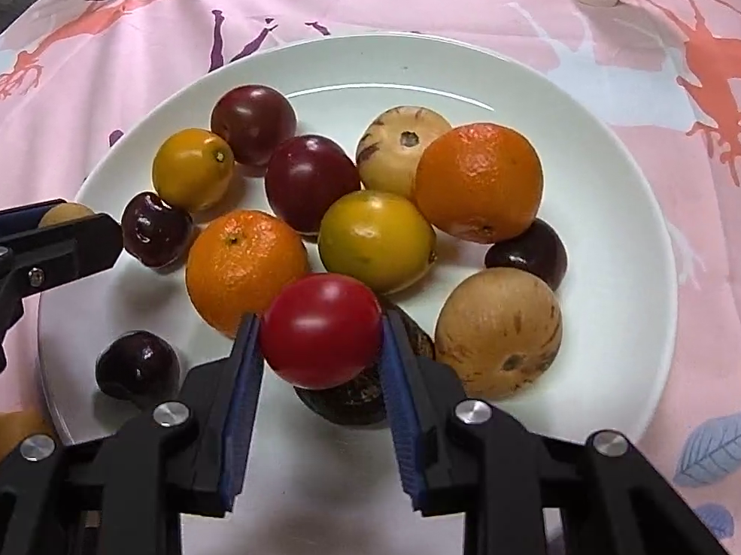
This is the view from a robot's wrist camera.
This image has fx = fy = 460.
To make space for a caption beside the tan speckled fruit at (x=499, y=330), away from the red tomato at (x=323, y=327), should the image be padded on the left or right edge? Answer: right
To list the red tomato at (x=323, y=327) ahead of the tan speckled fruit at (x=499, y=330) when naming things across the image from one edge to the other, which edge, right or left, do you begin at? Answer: left
